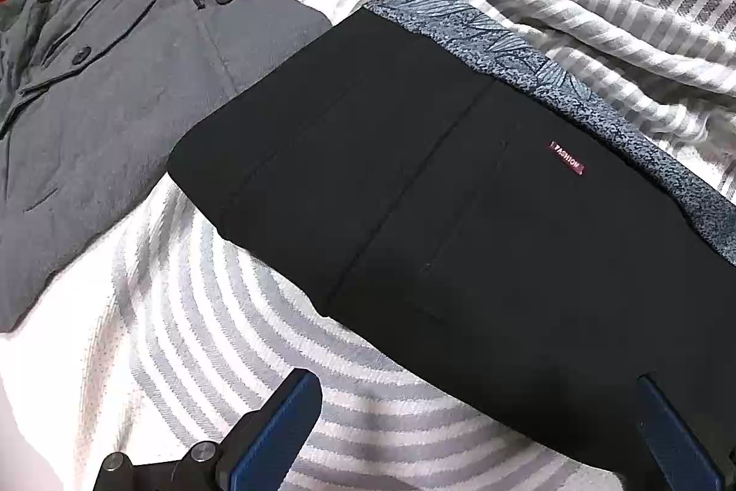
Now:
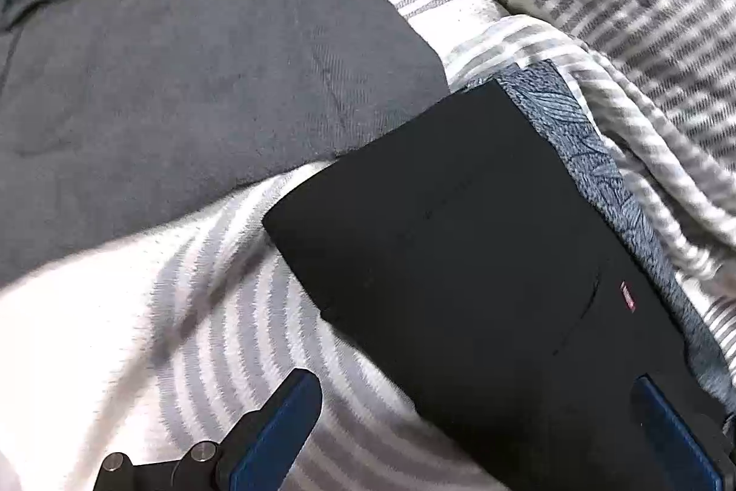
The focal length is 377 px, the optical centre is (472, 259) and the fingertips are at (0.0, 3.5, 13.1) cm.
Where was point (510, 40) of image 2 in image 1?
out of view
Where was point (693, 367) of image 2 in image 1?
[710, 237]
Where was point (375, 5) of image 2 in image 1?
[269, 0]
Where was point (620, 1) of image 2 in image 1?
out of view
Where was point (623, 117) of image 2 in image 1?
out of view
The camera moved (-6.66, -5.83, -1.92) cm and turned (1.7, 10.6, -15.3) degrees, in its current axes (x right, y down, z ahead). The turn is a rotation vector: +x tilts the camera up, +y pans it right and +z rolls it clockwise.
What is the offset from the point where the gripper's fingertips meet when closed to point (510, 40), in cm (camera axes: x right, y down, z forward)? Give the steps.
In image 1: out of view, so can't triangulate
Depth ≈ 22.0 cm
Right of the camera ≈ 2.6 cm
Down from the camera ≈ -14.6 cm
Offset = (right, down, depth) - fingertips = (2.6, -14.6, 22.0) - (0.0, 3.5, 13.1) = (2.6, -18.1, 8.9) cm
If I closed now, would that point be between the fingertips? no
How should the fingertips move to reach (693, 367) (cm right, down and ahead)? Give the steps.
In image 1: (710, 237)
Lens distortion: too large to triangulate
Depth ≈ 25.6 cm
Right of the camera ≈ 17.7 cm
Down from the camera ≈ 8.6 cm
Offset = (right, down, depth) - fingertips = (17.7, 8.6, 25.6) - (0.0, 3.5, 13.1) = (17.7, 5.1, 12.5) cm
If I closed now, would that point be between the fingertips? no
